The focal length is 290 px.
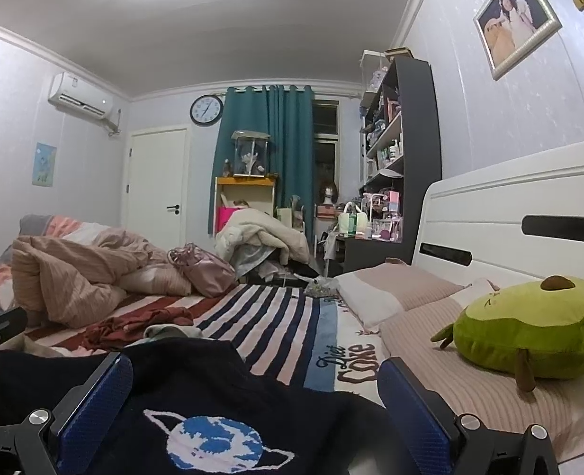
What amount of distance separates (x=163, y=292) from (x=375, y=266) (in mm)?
1149

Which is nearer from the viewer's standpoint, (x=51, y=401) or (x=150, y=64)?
(x=51, y=401)

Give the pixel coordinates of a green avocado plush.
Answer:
(530, 330)

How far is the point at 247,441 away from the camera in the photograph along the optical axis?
1.166ft

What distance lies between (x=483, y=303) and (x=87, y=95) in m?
3.540

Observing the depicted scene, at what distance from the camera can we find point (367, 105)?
2.507 m

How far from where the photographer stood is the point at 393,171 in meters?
1.918

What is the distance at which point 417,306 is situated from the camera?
0.933m

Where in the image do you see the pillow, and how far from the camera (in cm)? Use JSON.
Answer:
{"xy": [450, 354], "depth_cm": 53.7}

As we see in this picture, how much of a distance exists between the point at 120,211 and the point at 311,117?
8.779 feet

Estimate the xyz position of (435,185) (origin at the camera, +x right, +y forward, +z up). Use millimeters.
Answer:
(782, 1433, 299)

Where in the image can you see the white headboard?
[544,221]

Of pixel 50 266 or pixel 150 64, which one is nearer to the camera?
pixel 50 266

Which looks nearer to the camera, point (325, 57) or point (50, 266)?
point (50, 266)

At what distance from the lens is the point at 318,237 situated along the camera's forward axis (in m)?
3.238

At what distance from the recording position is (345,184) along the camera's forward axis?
3235 mm

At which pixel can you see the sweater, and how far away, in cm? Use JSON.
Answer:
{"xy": [222, 425], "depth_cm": 38.4}

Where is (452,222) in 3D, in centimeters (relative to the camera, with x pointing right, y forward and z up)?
(73.2, 118.3, 8.6)

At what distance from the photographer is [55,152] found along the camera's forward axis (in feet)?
6.934

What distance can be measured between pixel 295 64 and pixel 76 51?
2366mm

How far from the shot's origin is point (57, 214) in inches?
87.41
